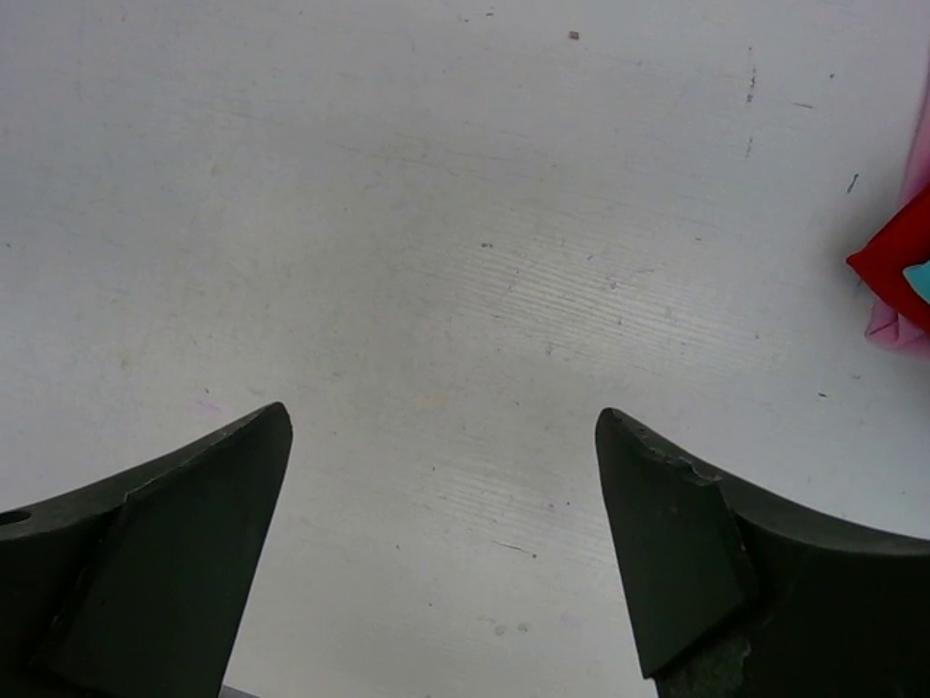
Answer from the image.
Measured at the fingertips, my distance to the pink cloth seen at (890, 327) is 31cm.
